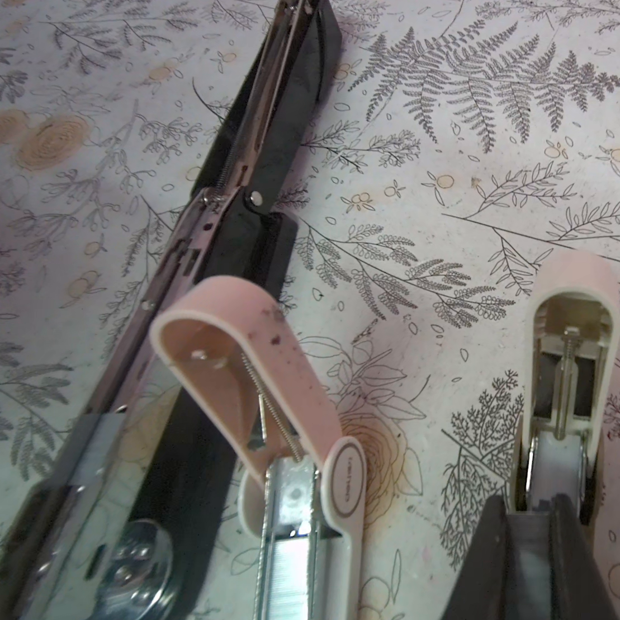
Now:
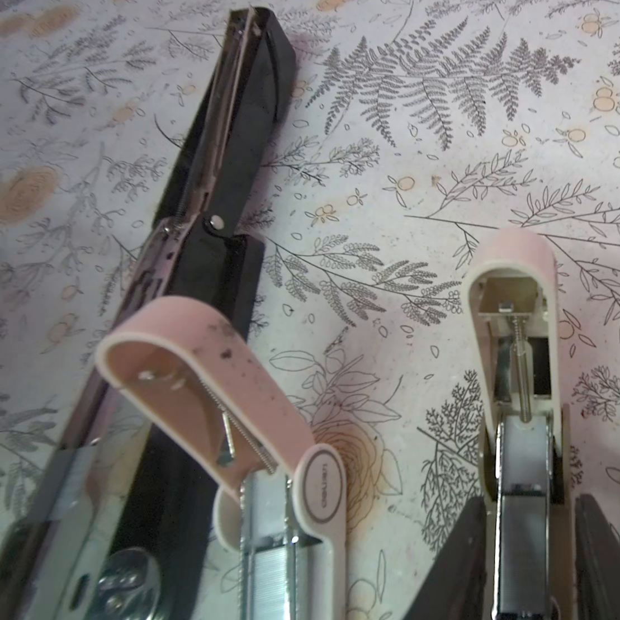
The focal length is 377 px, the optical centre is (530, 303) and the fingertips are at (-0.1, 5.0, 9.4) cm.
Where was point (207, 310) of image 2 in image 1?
[262, 294]
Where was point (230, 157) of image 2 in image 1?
[273, 133]
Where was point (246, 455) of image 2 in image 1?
[275, 441]
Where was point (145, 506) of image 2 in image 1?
[161, 477]
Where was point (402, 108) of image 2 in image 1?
[446, 104]
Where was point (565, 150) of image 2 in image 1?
[607, 168]
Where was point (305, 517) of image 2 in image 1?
[330, 510]
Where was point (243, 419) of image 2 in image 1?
[283, 406]
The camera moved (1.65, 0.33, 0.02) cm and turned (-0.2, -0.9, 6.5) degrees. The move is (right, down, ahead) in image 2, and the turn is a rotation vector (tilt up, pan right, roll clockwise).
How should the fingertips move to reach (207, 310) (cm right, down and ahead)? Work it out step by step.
Same point in image 1: (262, 294)
Lens distortion: small
Without the rotation = (262, 294) rotated by (0.2, 0.9, -6.5) degrees = (271, 323)
Disparity in x = 271 - 207 = 64 px
Pixels from centre = 271 - 530 = -259 px
Depth = (focal length · move right - pixels from centre · move ahead) / disparity = (377 · 1.65 - (-259) · 0.02) / 64 = (622.05 - (-5.18)) / 64 = 627.23 / 64 = 9.8 cm
Right of the camera = (x - centre x) · depth / focal length = (207 - 530) · 9.8 / 377 = -8.4 cm
Down from the camera = (y - centre y) · depth / focal length = (310 - 303) · 9.8 / 377 = 0.2 cm
From the fingertips = (right, down, depth) - fingertips = (-8.4, 0.2, 9.8) - (-0.1, 5.0, 9.4) = (-8.3, -4.8, 0.4) cm
Between the fingers? no
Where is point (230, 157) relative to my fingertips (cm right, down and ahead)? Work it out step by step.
Same point in image 1: (273, 133)
Lens distortion: small
Without the rotation = (273, 133) rotated by (0.2, 0.9, -6.5) degrees = (264, 163)
Disparity in x = 264 - 230 = 34 px
Pixels from centre = 264 - 530 = -266 px
Depth = (focal length · move right - pixels from centre · move ahead) / disparity = (377 · 1.65 - (-266) · 0.02) / 34 = (622.05 - (-5.32)) / 34 = 627.37 / 34 = 18.5 cm
Right of the camera ≈ -14.8 cm
Down from the camera ≈ -6.7 cm
From the fingertips = (right, down, depth) - fingertips = (-14.8, -6.7, 18.5) - (-0.1, 5.0, 9.4) = (-14.7, -11.7, 9.1) cm
Between the fingers? no
